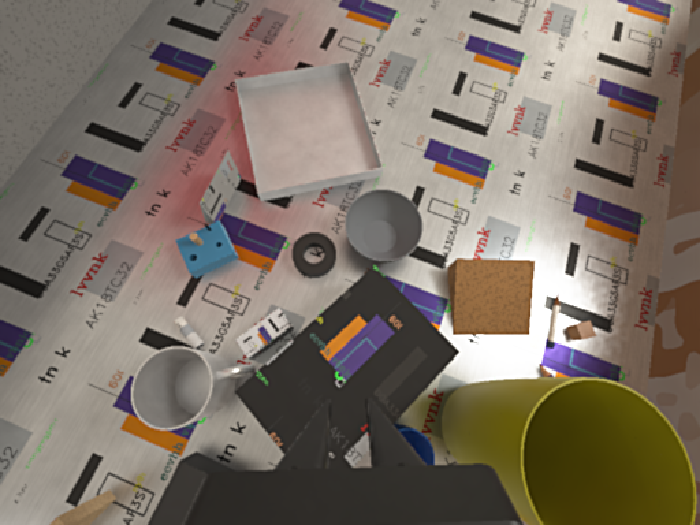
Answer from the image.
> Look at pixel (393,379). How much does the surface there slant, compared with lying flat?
0 deg.
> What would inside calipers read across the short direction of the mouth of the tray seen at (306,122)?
20 cm.
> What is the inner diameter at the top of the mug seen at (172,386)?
8 cm.
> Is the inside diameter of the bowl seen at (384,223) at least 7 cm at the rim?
Yep.
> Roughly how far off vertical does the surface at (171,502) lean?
90 deg.
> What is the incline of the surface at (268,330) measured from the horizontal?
1 deg.
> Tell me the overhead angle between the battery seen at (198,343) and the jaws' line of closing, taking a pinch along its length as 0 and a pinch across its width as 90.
49 deg.
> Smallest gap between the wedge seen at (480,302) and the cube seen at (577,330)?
6 cm.
